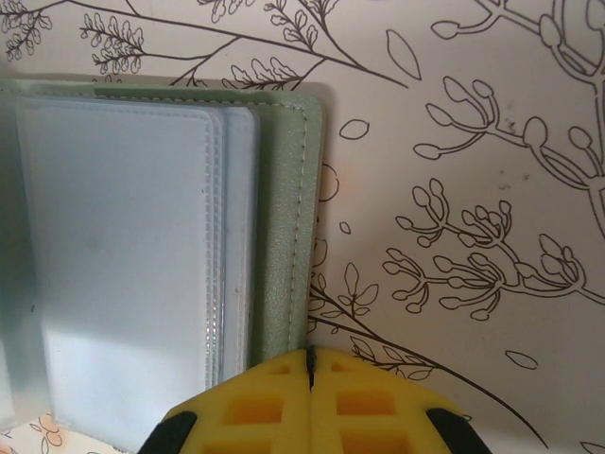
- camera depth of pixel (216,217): 8.1 centimeters
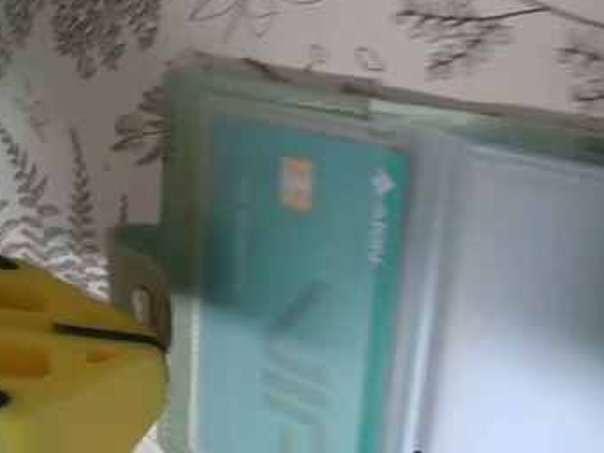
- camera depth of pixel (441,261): 12.8 centimeters
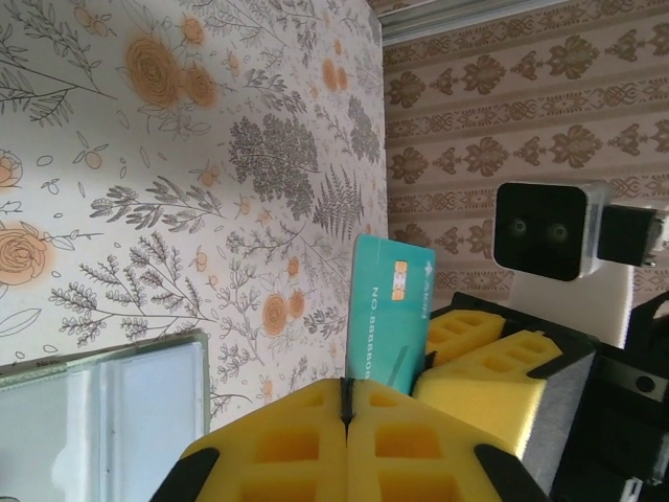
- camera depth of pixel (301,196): 43.3 centimeters
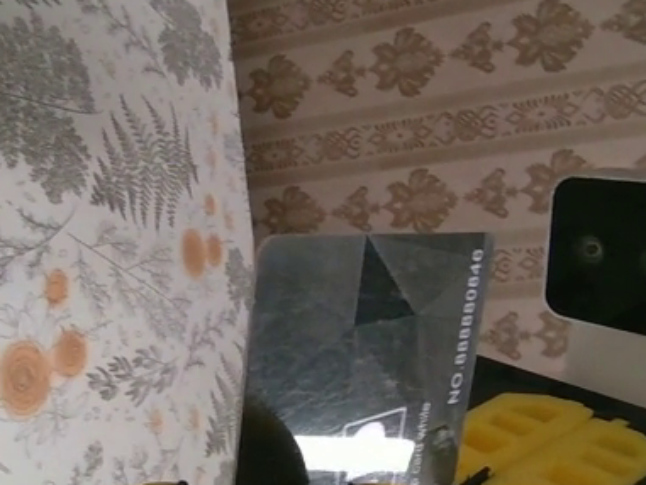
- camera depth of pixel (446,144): 67.2 centimeters
